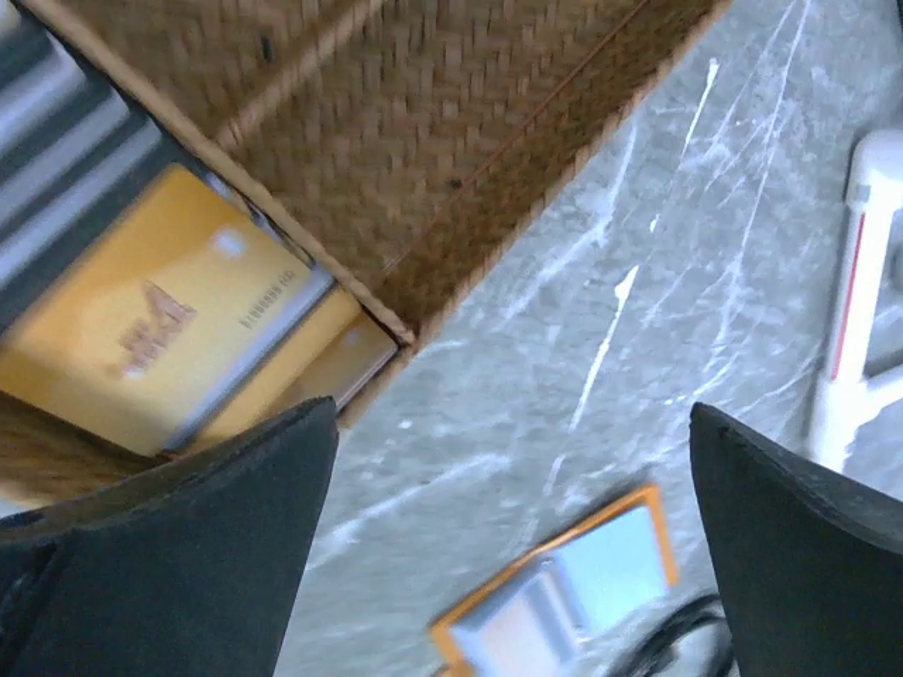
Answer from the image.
The object referred to as the gold credit card at pixel 153,318 is roughly 0.09 m long.
Of the woven tray and the gold credit card at pixel 153,318, the one sitting further away is the woven tray.
